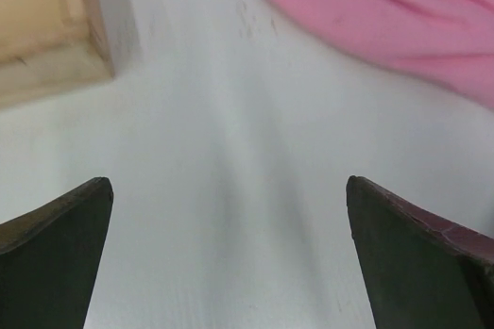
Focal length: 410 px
Prompt: Tell me how much farther the gripper must advance to line up with the pink garment seen at 465,6. A rough figure will do. Use a full sentence.
Response: The along-axis distance from the fingertips to the pink garment seen at 465,6 works out to 16 centimetres.

Prompt: what sideways move puts the gripper in line with the pink garment seen at 465,6? A rough figure will do. Use a full sentence.
Response: To be in line with the pink garment seen at 465,6, the fingertips should slide 16 centimetres right.

